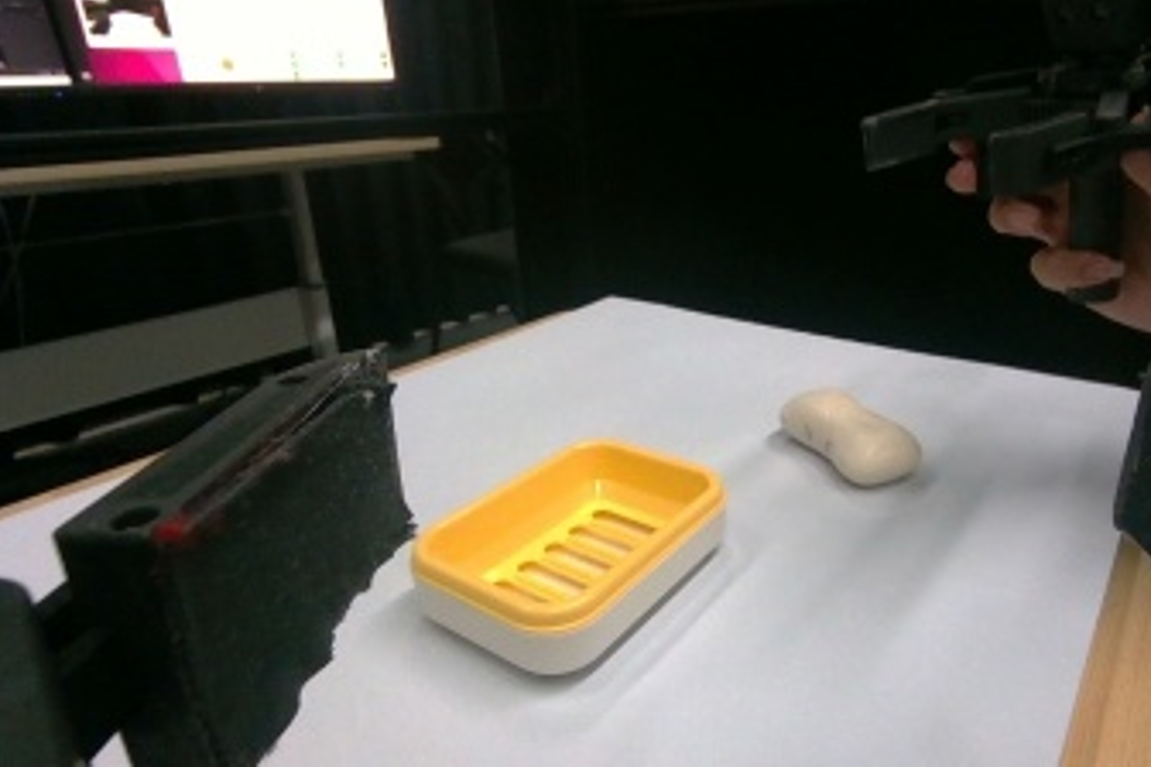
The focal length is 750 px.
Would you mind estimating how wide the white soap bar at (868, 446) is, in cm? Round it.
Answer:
Approximately 3 centimeters.
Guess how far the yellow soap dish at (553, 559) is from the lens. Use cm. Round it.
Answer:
Its depth is about 34 centimeters.
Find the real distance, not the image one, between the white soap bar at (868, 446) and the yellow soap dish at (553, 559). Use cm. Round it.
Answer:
~18 centimeters
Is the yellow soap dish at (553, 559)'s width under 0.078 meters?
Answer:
No
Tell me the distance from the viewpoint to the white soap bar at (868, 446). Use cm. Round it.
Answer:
Maybe 41 centimeters.
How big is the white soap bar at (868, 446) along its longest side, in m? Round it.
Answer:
It's 0.08 meters long.
